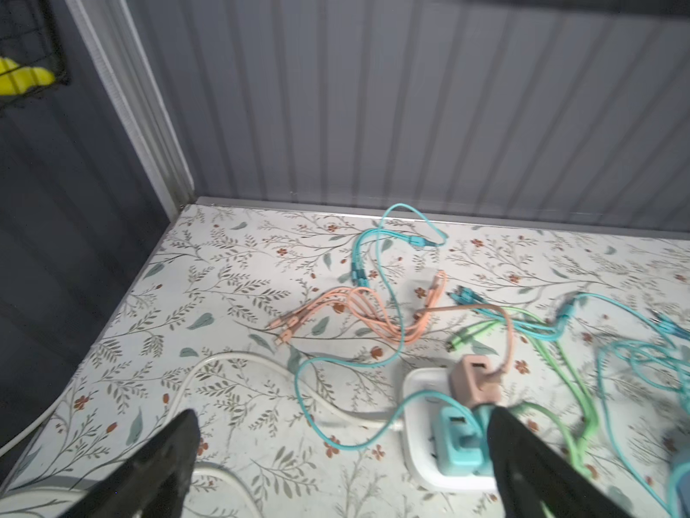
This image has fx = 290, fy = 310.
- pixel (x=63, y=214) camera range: 33.9 cm
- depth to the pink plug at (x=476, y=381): 25.4 cm
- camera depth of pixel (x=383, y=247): 46.1 cm
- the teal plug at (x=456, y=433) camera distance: 22.8 cm
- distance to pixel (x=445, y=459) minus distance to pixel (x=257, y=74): -17.9 cm
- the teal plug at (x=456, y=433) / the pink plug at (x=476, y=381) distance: 4.7 cm
